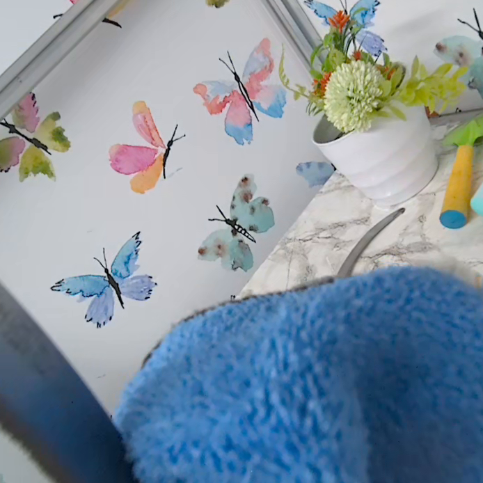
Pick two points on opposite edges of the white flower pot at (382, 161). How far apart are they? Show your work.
Physical size ≈ 12.4 cm
Edges: (334, 166), (439, 154)
Apparent size = √((439 - 334)² + (166 - 154)²) = 106 px
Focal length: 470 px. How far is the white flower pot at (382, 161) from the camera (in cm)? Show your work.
Distance from the camera = focal length × physical size / apparent size = 470 × 12.4 / 106 = 55.0 cm
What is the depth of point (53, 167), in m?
0.638
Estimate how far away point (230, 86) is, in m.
0.724
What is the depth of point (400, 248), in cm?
51.5
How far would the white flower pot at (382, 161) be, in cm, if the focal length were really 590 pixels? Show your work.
Distance from the camera = focal length × physical size / apparent size = 590 × 12.4 / 106 = 69.0 cm
